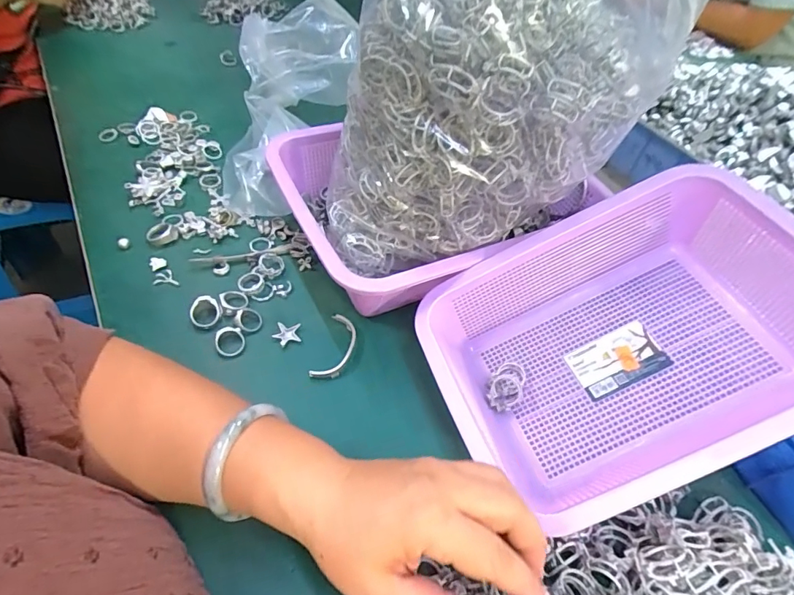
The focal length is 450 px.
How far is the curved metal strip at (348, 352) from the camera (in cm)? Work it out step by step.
Endpoints: (346, 316), (319, 379)
Physical size ≈ 5.8 cm
Apparent size = √((346 - 319)² + (379 - 316)²) = 69 px
Depth = focal length × physical size / apparent size = 450 × 5.8 / 69 = 37.8 cm
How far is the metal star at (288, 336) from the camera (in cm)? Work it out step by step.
Endpoints: (271, 336), (299, 336)
Physical size ≈ 2.4 cm
Apparent size = 299 - 271 = 28 px
Depth = focal length × physical size / apparent size = 450 × 2.4 / 28 = 38.6 cm
